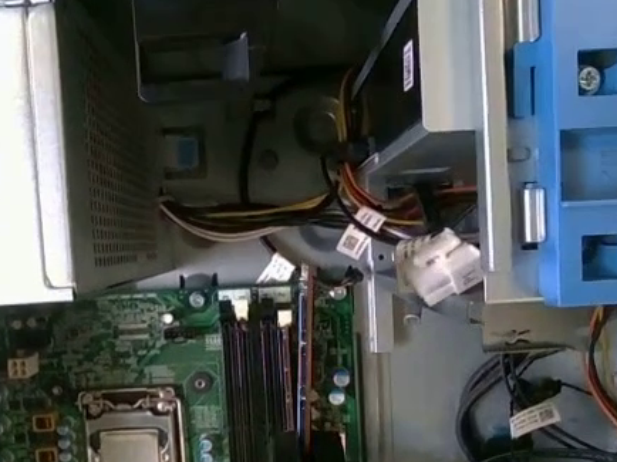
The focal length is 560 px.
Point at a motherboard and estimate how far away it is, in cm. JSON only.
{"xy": [37, 421], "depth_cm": 28.9}
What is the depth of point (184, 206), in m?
0.28
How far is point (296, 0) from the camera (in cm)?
16.4
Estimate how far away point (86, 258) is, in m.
0.16
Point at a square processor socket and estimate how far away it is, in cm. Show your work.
Pixel: (135, 428)
Opposite edges: (89, 453), (183, 441)
Size in pixels = √((183 - 89)² + (453 - 441)²) = 95 px
Physical size ≈ 4.9 cm
Distance = focal length × physical size / size in pixels = 560 × 4.9 / 95 = 28.9 cm
